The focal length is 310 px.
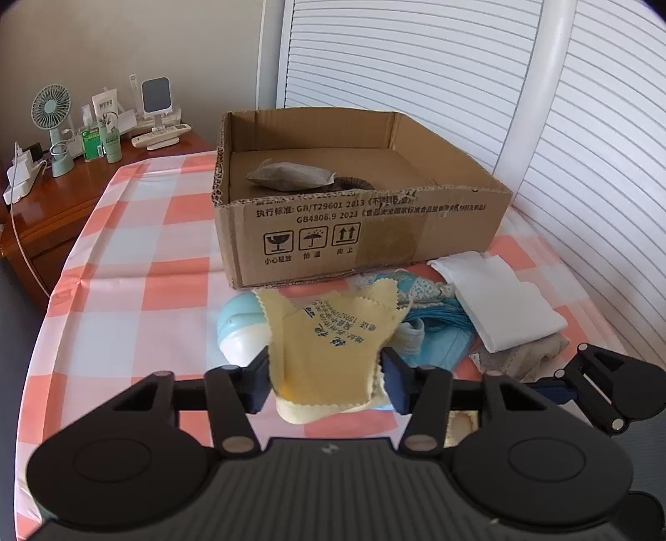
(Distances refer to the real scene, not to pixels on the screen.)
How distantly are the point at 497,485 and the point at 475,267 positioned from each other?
0.793ft

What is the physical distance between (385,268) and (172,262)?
18.4 cm

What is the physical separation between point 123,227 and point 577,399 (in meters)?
0.409

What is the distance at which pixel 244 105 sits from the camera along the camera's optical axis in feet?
2.851

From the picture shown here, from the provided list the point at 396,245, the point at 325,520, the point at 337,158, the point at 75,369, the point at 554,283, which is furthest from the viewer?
the point at 337,158

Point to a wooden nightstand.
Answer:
[62,203]

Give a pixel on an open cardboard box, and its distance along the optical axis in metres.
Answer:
(358, 232), 0.222 metres

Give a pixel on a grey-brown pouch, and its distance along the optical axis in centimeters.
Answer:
[291, 177], 28.6 centimeters

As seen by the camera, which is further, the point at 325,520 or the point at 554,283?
the point at 554,283

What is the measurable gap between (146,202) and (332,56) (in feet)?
2.040

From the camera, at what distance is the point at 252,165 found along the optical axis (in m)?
0.356

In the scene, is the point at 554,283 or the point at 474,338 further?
the point at 554,283

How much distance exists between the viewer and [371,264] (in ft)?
0.824

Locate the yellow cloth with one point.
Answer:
(333, 354)

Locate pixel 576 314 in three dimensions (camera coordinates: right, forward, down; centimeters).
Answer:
(25.8, 24.5, 3.6)

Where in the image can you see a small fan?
(52, 109)

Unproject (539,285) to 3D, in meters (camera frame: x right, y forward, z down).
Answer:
(0.220, 0.270, 0.006)

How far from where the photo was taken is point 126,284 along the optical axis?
0.219 m

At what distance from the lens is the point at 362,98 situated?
632 millimetres

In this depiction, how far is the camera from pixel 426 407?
74 millimetres

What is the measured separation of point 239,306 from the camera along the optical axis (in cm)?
17.0

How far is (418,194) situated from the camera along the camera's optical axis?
0.693 ft
